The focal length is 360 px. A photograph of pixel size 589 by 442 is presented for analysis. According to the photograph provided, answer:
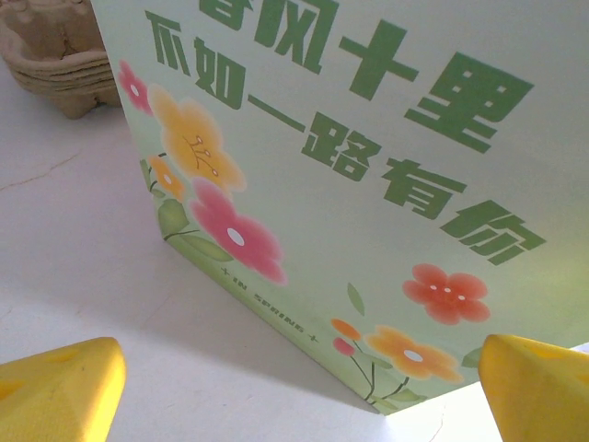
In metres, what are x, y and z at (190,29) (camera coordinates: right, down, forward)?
(-0.030, -0.054, 0.101)

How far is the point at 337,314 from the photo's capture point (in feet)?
0.574

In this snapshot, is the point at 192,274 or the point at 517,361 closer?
the point at 517,361

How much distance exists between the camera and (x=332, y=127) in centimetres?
9.6

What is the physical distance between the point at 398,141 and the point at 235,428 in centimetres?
20.8

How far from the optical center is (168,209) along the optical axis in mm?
213

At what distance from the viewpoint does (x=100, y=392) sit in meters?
0.085

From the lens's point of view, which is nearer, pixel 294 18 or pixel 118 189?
pixel 294 18

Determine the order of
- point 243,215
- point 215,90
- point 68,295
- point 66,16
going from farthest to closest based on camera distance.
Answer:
1. point 66,16
2. point 68,295
3. point 243,215
4. point 215,90

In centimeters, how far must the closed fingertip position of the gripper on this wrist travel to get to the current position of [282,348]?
16.9

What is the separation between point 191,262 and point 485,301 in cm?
21.5

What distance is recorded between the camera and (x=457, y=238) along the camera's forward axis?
0.098 meters

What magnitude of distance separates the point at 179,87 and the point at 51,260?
0.691 feet

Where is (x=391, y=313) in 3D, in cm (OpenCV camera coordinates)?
(3.8, 3.7, 14.4)

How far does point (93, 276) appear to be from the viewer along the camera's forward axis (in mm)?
260

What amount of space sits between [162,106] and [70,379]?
0.328 feet

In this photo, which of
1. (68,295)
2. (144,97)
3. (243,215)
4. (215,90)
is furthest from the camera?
(68,295)

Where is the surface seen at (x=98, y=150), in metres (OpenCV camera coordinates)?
(-0.178, -0.064, 0.327)

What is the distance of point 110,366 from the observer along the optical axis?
8.9 centimetres

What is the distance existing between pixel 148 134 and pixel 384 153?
115mm

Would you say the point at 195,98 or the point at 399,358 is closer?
the point at 195,98

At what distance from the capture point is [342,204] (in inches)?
4.55

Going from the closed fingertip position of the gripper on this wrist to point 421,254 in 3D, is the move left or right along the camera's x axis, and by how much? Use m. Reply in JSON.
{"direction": "right", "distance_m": 0.037}

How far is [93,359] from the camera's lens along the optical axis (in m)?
0.082

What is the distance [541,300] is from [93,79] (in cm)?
34.4

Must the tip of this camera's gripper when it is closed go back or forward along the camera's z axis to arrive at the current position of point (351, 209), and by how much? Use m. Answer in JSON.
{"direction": "forward", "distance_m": 0.021}

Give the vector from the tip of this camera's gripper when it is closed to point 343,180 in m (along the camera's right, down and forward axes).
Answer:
(0.013, -0.047, 0.014)
